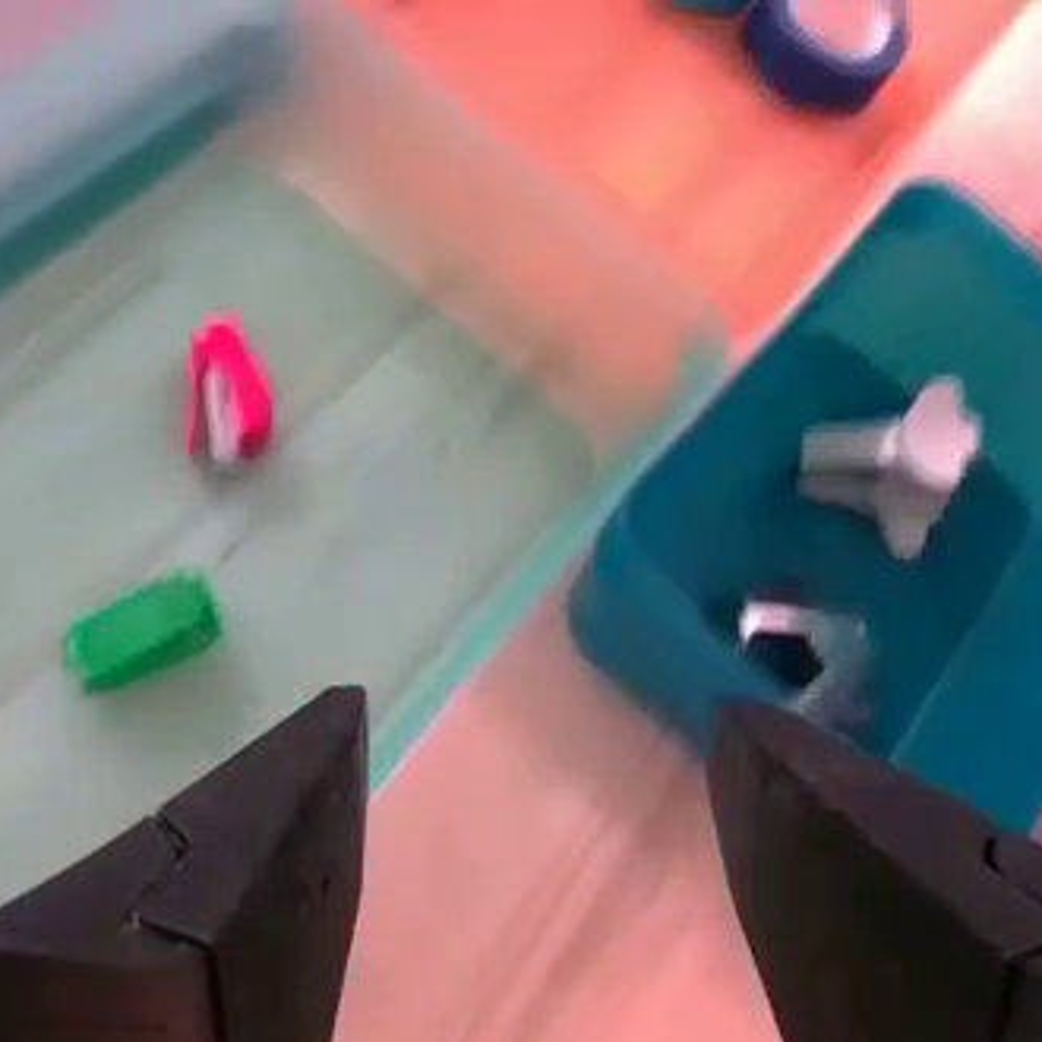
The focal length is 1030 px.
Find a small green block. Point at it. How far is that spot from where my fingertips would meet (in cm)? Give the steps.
Where the fingertips would meet: at (547, 756), depth ≈ 11.0 cm
Small green block: at (143, 633), depth ≈ 25.6 cm
Forward = object depth - fingertip depth = 25.6 - 11.0 = 14.6 cm
Right of the fingertips ≈ -8.7 cm
Down from the fingertips ≈ -0.5 cm
Total distance = √(forward² + right² + down²) = √(14.6² + (-8.7)² + (-0.5)²) = 17.0 cm
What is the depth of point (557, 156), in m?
0.373
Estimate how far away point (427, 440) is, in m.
0.320
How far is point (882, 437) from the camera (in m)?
0.320
